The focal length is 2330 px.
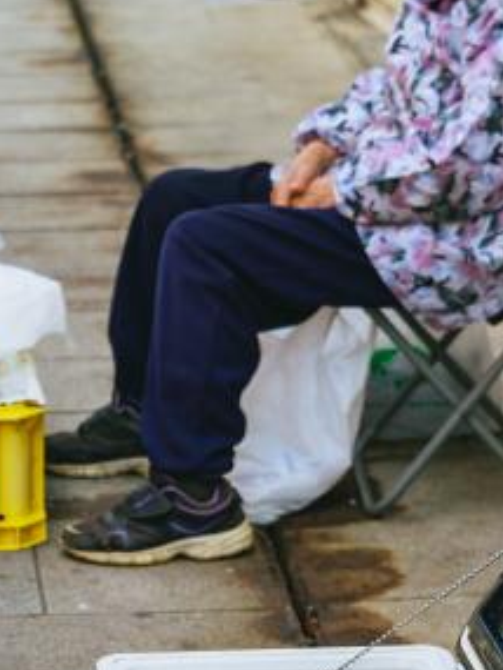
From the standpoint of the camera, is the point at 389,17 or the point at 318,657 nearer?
the point at 318,657

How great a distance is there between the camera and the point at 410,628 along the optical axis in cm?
496

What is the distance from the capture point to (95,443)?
572 cm

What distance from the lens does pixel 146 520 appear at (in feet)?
17.2

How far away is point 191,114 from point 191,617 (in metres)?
4.27

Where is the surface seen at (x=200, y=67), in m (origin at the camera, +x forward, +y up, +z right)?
(9.81, 1.12, -0.21)

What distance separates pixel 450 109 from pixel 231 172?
77cm

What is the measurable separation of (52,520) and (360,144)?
1.16m

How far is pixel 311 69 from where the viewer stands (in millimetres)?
9715

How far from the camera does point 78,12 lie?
10.8 meters

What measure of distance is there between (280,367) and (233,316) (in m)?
0.41

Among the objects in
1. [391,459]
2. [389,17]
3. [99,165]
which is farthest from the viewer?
[389,17]

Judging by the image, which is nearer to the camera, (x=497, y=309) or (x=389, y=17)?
(x=497, y=309)

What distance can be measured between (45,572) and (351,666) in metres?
1.83

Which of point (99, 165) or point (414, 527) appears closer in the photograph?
point (414, 527)

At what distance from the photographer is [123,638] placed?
4928 millimetres

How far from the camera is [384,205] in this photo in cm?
505

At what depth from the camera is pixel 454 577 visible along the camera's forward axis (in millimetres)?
5282

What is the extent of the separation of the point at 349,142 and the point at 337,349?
1.58 feet

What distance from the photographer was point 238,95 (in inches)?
368

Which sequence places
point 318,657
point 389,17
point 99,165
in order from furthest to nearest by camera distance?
point 389,17 > point 99,165 > point 318,657

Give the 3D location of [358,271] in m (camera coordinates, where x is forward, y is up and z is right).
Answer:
(5.14, 0.14, 0.23)

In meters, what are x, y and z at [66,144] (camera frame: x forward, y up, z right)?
(8.64, 0.70, -0.68)
